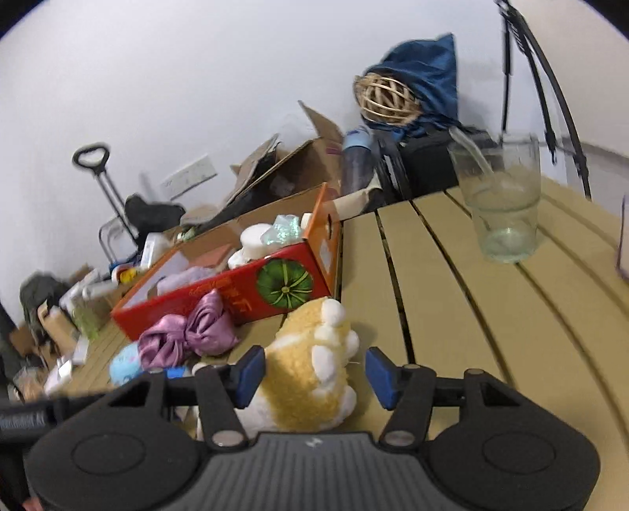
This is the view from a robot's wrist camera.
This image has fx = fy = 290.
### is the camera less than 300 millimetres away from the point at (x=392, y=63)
No

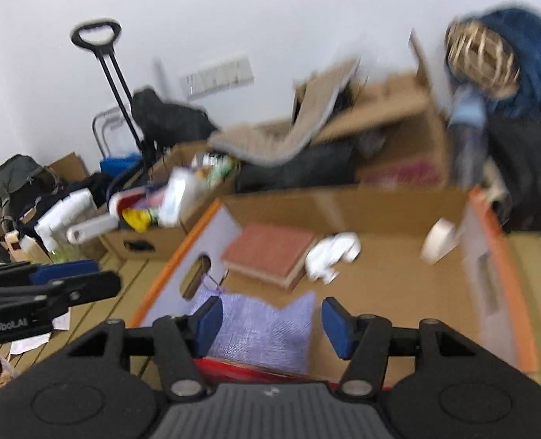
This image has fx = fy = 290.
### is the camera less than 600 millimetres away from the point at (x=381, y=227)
Yes

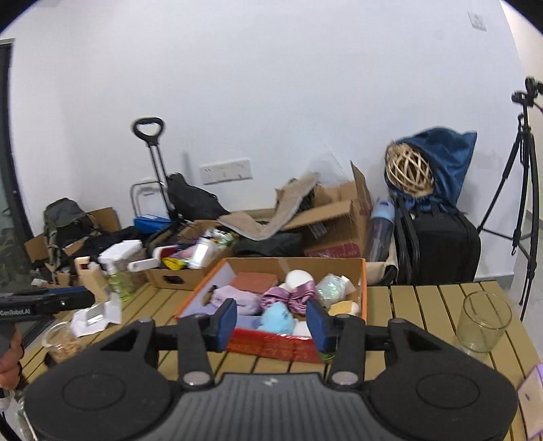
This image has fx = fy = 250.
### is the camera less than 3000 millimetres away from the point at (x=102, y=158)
Yes

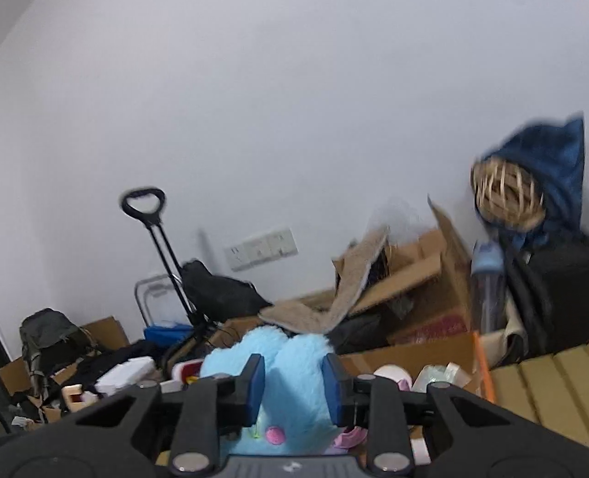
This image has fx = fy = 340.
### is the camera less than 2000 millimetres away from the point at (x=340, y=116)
Yes

